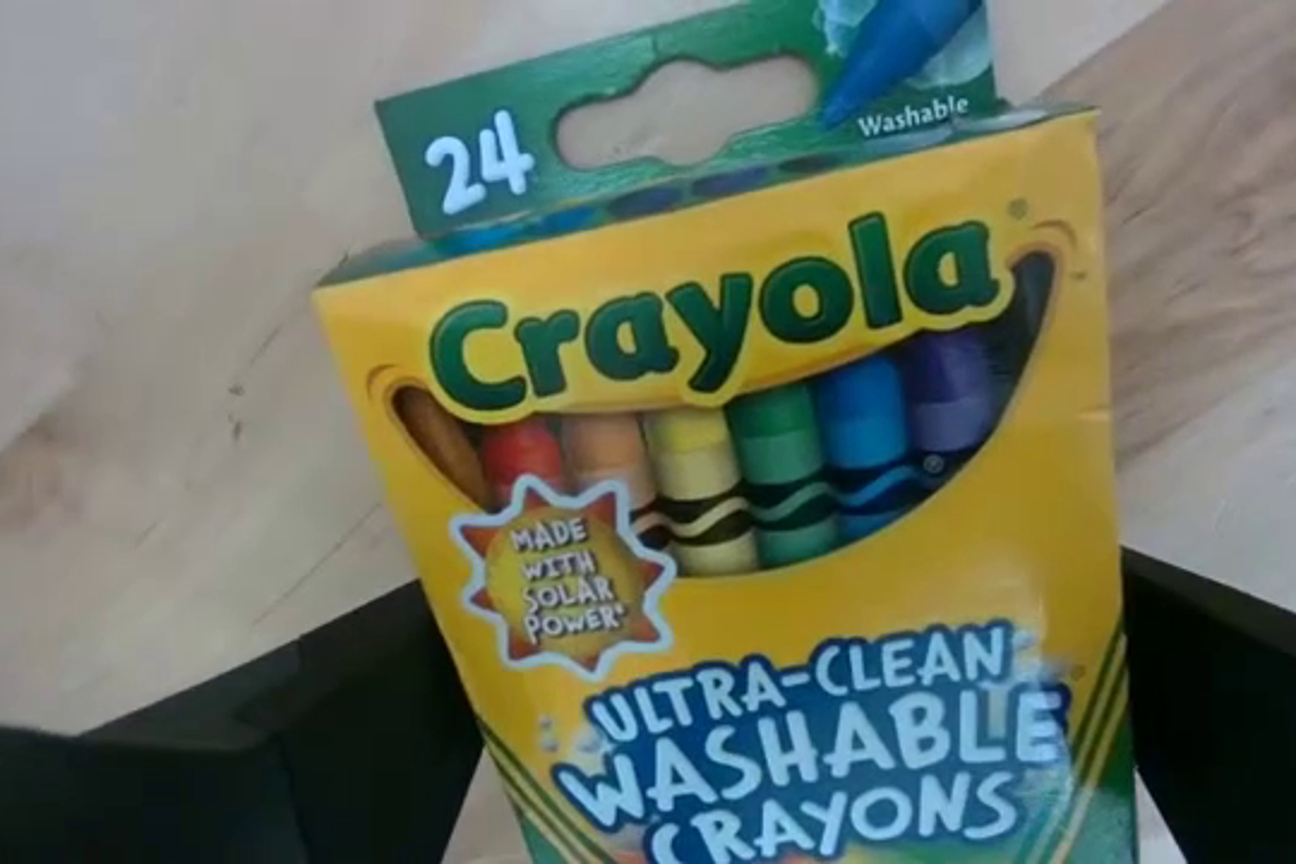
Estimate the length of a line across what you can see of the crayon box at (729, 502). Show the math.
Actual size: about 6.6 cm
Edge pixels: (399, 521), (1111, 482)
Apparent size = sqrt((1111 - 399)^2 + (521 - 482)^2) = 713 px
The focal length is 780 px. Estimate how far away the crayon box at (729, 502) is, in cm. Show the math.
Depth = focal length * actual size / apparent size = 780 * 6.6 / 713 = 7.2 cm
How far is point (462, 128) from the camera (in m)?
0.09
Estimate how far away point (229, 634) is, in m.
0.12
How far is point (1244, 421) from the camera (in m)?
0.10
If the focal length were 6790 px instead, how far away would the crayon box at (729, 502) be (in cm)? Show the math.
Depth = focal length * actual size / apparent size = 6790 * 6.6 / 713 = 62.9 cm
